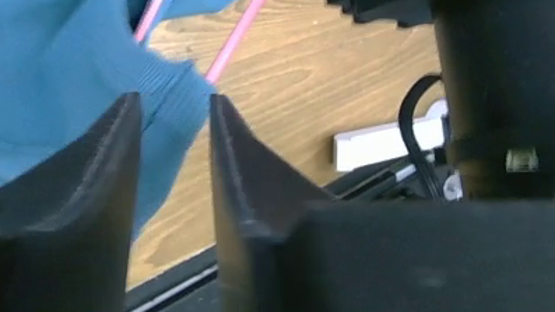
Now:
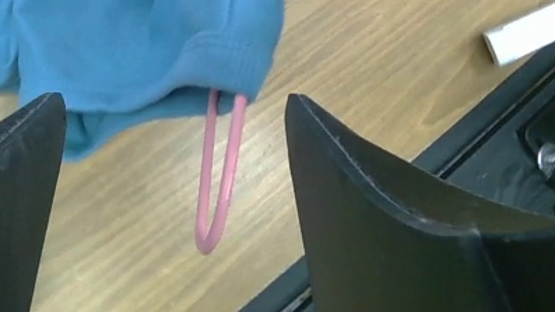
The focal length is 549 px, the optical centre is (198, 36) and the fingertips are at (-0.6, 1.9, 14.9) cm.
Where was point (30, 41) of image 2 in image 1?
out of view
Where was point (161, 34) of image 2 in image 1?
[48, 87]
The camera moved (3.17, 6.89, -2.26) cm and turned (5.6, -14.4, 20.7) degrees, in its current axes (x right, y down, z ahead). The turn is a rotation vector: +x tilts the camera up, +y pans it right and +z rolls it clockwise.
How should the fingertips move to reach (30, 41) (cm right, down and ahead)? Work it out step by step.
Same point in image 1: out of view, so can't triangulate
Depth by eye ≈ 32.4 cm
Right of the camera = (x - centre x) * depth / focal length = (30 - 198) * 32.4 / 549 = -9.9 cm
Down from the camera = (y - centre y) * depth / focal length = (41 - 36) * 32.4 / 549 = 0.3 cm
Offset = (right, down, depth) - fingertips = (-9.9, 0.3, 32.4) - (-0.6, 1.9, 14.9) = (-9.3, -1.6, 17.5) cm
Between the fingers? no
